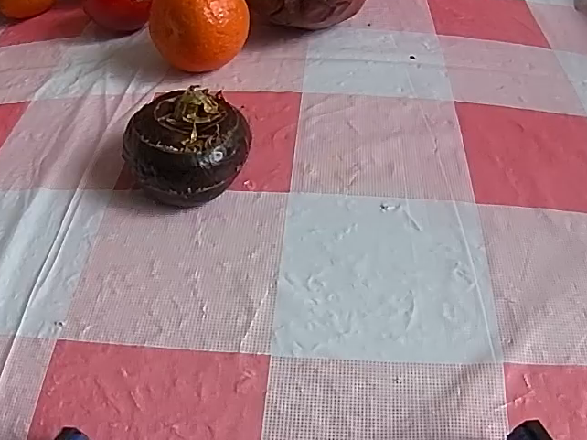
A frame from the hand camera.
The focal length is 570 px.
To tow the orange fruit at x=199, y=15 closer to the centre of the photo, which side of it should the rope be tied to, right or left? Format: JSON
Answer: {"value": "right"}
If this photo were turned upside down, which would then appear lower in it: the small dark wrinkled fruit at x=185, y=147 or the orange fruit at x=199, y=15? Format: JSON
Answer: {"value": "the orange fruit"}
